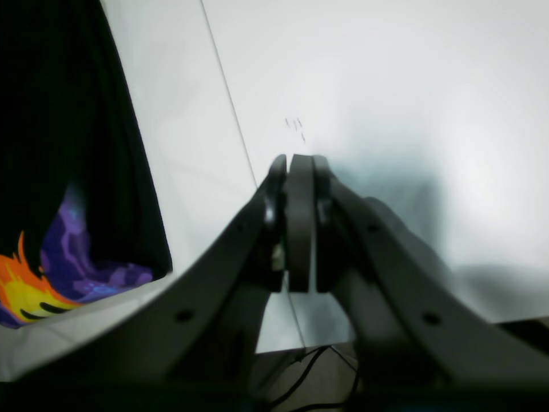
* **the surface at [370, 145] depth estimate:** 15.6 cm
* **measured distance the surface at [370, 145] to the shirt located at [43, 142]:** 24.1 cm
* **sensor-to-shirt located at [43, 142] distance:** 25.1 cm
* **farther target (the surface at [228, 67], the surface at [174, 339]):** the surface at [228, 67]
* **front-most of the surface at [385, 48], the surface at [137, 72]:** the surface at [385, 48]
